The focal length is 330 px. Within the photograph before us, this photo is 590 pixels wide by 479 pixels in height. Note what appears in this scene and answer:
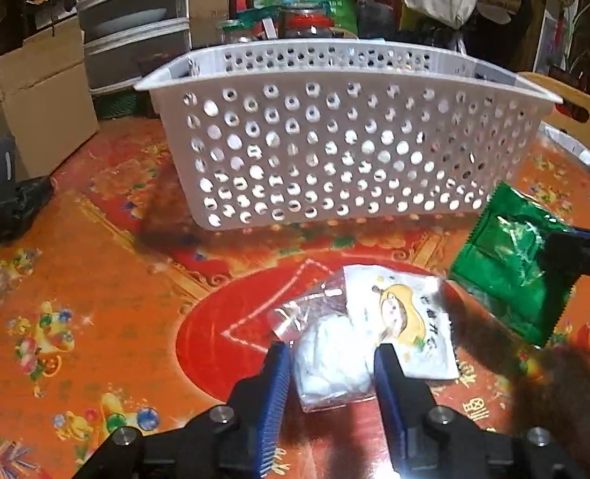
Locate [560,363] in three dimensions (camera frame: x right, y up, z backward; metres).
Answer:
(0.166, -0.076, -0.146)

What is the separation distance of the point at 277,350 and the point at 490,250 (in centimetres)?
12.0

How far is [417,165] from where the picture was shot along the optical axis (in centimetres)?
20.9

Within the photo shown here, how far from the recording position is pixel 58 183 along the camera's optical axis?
0.364 meters

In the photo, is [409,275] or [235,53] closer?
[409,275]

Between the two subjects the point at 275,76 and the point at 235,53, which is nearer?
the point at 275,76

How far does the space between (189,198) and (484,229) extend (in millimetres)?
188

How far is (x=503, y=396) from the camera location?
13.8cm

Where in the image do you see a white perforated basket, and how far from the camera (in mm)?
(339, 163), 204 mm

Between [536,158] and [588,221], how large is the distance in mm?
158

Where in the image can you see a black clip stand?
[7,195]

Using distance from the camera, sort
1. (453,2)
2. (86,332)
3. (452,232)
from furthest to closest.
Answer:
(453,2) → (452,232) → (86,332)

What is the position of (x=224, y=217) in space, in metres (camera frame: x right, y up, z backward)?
(-0.050, 0.016, -0.231)

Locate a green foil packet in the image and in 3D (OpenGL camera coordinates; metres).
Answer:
[500,270], at (0.106, -0.015, -0.146)

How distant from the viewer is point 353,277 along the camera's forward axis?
0.560ft

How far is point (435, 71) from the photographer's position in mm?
340

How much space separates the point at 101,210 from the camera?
29.9cm

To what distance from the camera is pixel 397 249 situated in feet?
0.770

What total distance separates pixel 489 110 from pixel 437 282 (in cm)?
12.1

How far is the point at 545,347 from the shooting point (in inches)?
6.18
